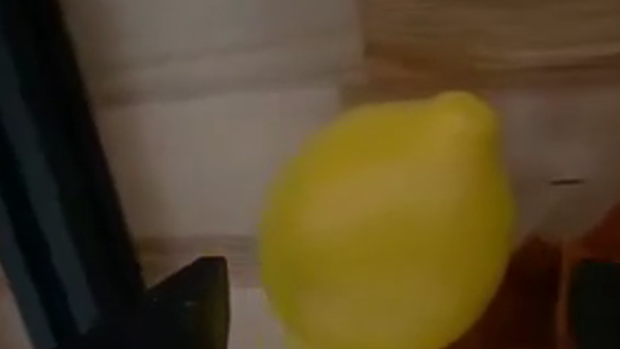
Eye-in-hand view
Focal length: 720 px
what depth is the spot at 102,127 at
15.3 cm
How far is the spot at 118,32 to the yellow lemon at pixel 385,228?
6.8 cm
Depth of the yellow lemon at pixel 385,228 from the viewer?
11.4 cm
Along the viewing direction, how far away is the spot at 435,18?
12.8 cm
How far off is the spot at 323,9 from the spot at 259,164?
3.5 cm
is the spot at 446,85 further away than 7.6 cm from cam
Return a boolean.
true
